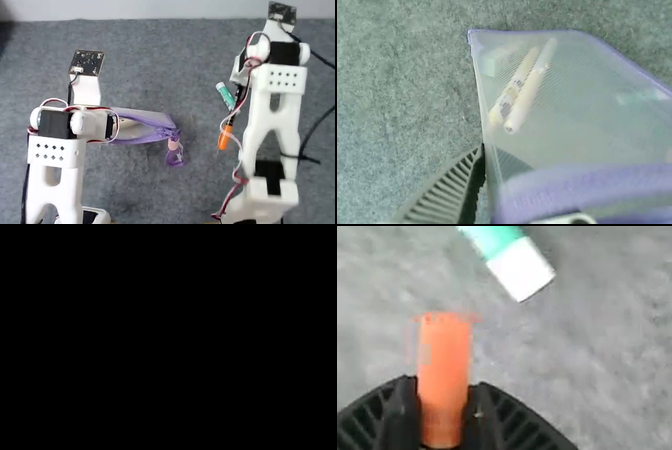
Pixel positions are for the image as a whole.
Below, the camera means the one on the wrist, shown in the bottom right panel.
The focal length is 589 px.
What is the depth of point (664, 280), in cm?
25.8
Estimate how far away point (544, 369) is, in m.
0.27
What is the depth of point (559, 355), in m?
0.27
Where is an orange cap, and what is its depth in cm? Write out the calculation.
Pixel: (442, 361)
Edges: (417, 381), (468, 381)
Apparent size = 468 - 417 = 51 px
Real size ≈ 1.1 cm
Distance from the camera = focal length * real size / apparent size = 589 * 1.1 / 51 = 12.7 cm
